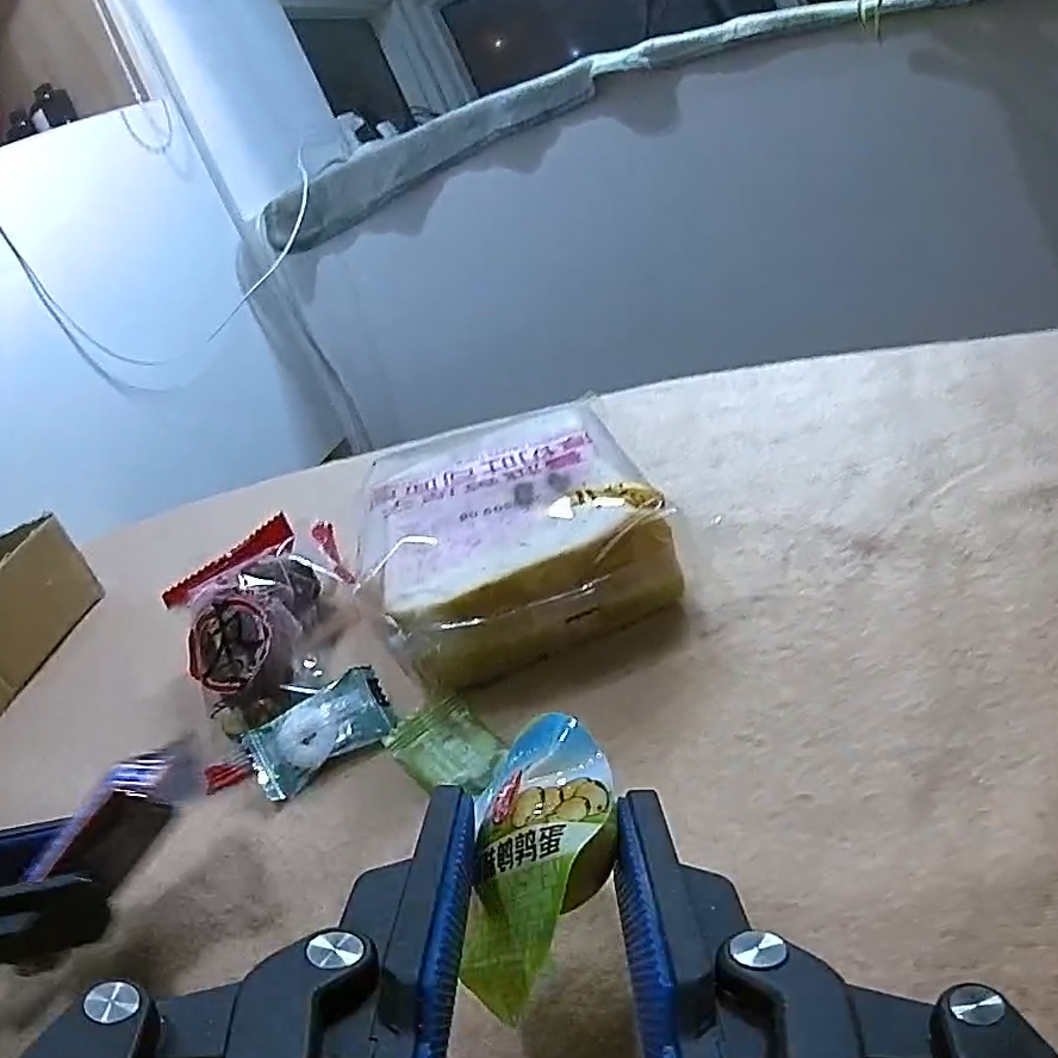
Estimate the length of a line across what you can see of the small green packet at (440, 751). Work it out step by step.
Real size ≈ 2.4 cm
Opposite edges: (415, 780), (474, 715)
Size in the image = √((474 − 415)² + (780 − 715)²) = 88 px
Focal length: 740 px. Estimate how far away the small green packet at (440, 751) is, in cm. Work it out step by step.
Depth = focal length × real size / size in the image = 740 × 2.4 / 88 = 20.2 cm
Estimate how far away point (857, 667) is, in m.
0.162
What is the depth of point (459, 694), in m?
0.211
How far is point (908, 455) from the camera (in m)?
0.218
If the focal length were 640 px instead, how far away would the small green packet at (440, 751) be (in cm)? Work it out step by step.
Depth = focal length × real size / size in the image = 640 × 2.4 / 88 = 17.5 cm
